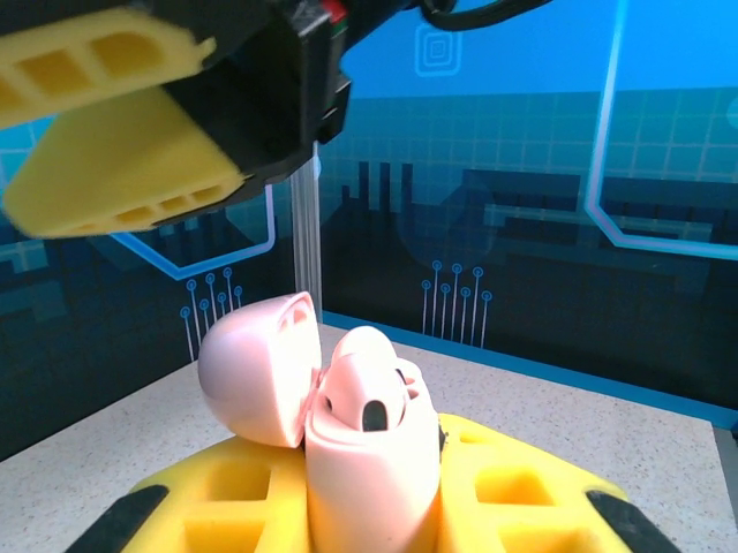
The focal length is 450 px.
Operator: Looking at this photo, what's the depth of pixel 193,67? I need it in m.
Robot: Maybe 0.077 metres.
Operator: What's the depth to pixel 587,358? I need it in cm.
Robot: It's about 68.9 centimetres away.
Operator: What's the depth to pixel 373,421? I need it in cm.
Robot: Around 6.0 centimetres.
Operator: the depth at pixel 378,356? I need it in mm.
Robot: 65 millimetres from the camera.
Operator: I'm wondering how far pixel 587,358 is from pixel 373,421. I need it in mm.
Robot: roughly 722 millimetres
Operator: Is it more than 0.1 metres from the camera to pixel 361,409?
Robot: no
